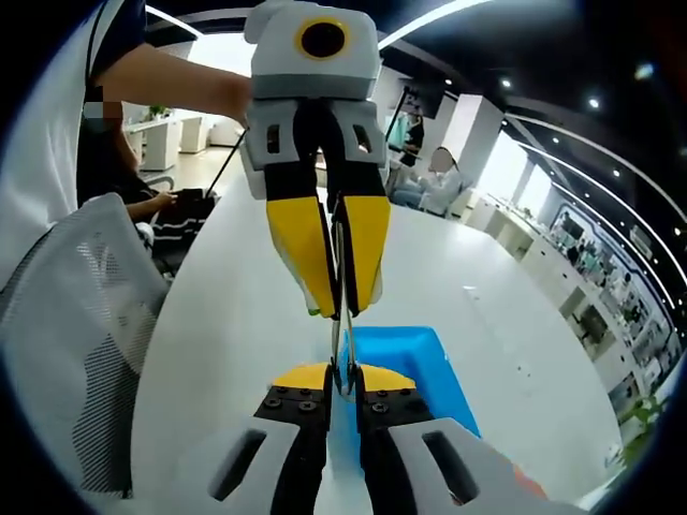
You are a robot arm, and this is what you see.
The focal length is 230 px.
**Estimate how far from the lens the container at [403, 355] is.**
roughly 282 mm

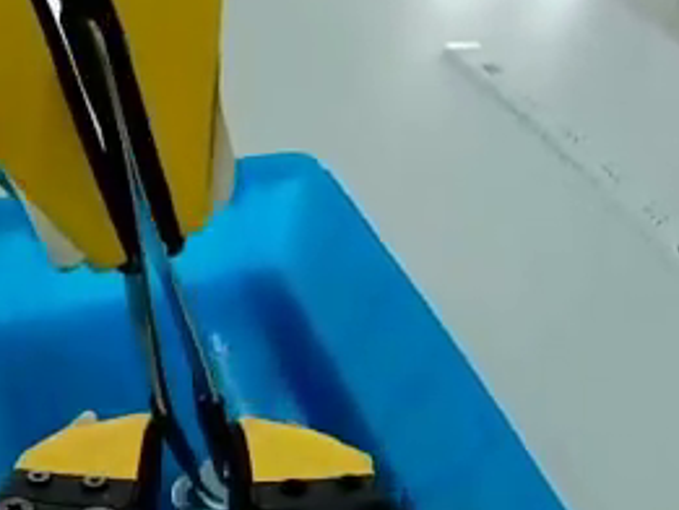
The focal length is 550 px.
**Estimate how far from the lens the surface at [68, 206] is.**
roughly 61 mm

